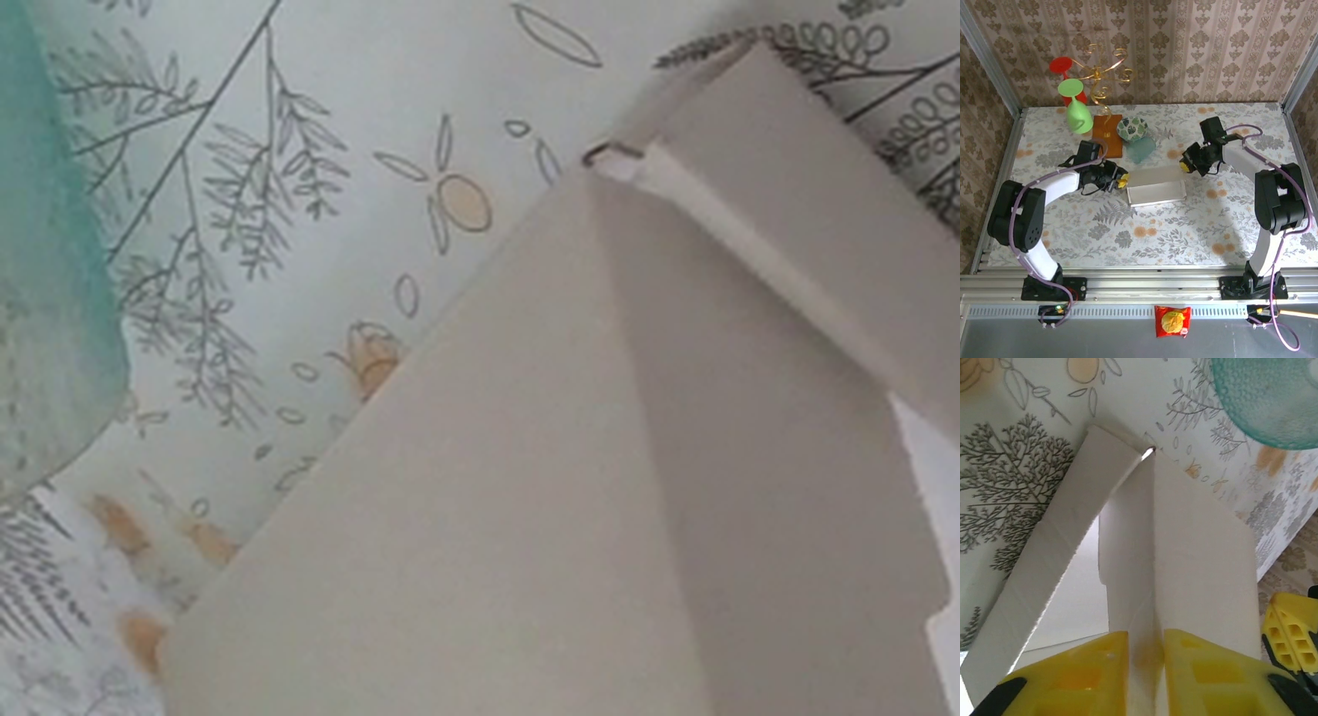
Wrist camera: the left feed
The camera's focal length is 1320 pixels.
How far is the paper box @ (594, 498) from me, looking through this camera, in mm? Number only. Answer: 130
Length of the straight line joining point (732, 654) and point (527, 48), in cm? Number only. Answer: 8
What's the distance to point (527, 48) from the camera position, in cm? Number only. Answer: 16
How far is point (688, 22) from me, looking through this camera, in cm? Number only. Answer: 14
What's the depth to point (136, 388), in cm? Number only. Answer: 29
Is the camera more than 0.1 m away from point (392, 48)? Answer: Yes
